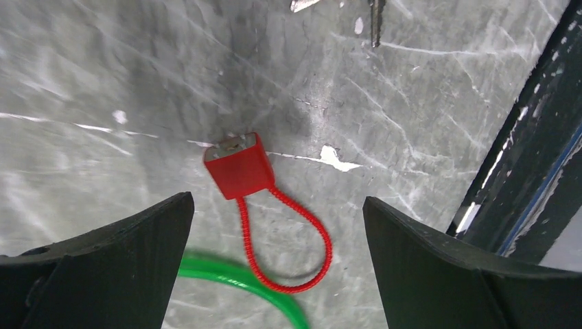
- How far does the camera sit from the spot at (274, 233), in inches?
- That's 8.6 in.
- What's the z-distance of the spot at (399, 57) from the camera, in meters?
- The spot at (399, 57) sits about 0.180 m away.
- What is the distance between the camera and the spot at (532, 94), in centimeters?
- The spot at (532, 94) sits about 21.1 cm away.
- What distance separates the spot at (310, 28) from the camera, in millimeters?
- The spot at (310, 28) sits about 163 mm away.
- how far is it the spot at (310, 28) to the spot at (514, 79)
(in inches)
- About 5.9 in apart.
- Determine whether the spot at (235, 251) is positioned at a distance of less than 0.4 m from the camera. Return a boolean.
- True
